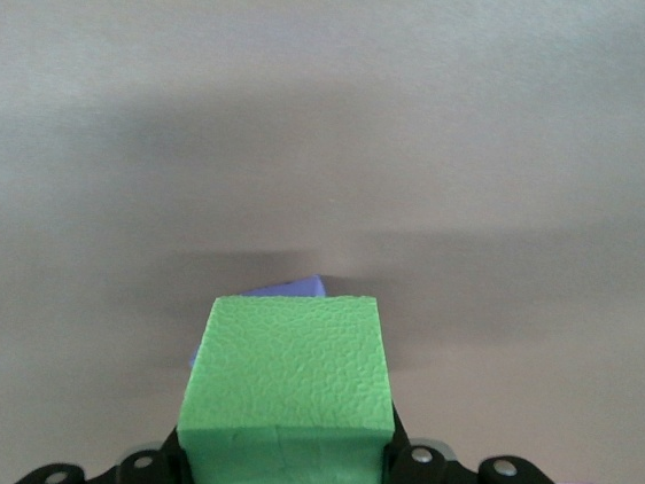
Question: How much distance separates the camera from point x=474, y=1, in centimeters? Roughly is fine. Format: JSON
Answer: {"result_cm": 20}

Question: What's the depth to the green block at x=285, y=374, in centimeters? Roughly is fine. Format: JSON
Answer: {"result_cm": 13}

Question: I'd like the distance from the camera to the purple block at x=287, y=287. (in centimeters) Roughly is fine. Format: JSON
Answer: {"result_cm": 25}

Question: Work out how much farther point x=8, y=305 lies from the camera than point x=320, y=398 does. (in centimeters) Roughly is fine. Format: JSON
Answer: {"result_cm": 15}

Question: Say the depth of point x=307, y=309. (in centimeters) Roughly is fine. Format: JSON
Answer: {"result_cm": 16}

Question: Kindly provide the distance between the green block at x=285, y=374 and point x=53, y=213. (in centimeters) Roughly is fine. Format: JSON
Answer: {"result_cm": 19}

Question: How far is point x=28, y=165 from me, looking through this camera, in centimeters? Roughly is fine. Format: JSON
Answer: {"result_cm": 24}

